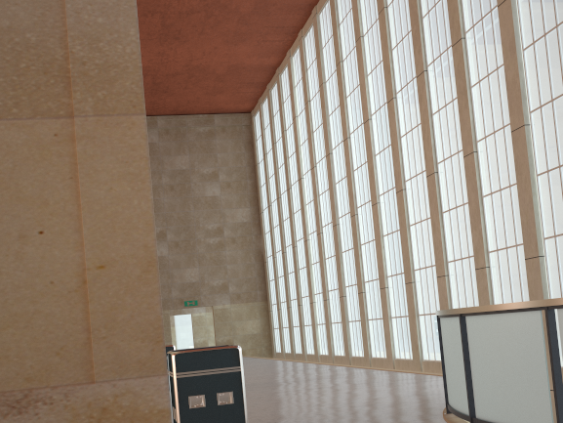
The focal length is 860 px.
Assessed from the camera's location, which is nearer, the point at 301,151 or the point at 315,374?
the point at 315,374

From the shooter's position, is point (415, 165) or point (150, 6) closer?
point (415, 165)

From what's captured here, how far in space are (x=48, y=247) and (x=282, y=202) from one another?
4827 cm

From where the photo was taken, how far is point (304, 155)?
158 feet

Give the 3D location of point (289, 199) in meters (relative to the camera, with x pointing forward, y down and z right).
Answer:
(52.21, -0.69, 0.49)

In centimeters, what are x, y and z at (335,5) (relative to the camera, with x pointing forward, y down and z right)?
(3994, -933, 247)

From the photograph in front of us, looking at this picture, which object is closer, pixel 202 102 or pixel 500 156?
pixel 500 156

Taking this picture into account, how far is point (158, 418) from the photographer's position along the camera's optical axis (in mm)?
6674

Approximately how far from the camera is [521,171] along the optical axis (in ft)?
75.4

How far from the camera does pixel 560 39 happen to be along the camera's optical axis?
21.0 m

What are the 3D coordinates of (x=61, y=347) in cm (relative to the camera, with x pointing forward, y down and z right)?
(665, 104, -167)

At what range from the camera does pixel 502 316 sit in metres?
10.8

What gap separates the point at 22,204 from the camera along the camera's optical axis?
676cm

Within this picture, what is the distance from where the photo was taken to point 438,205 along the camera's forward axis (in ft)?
95.0

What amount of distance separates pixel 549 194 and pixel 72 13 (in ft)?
56.2

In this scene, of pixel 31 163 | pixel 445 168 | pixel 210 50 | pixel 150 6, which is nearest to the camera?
pixel 31 163

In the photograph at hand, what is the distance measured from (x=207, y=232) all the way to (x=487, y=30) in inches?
1524

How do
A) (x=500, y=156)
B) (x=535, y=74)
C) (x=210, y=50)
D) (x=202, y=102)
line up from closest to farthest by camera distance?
(x=535, y=74), (x=500, y=156), (x=210, y=50), (x=202, y=102)

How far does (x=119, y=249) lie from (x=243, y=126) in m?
56.7

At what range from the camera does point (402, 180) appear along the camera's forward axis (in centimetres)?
3238

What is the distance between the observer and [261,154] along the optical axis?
60829mm

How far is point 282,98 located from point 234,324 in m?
17.2

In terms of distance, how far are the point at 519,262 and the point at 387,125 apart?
11.7 meters
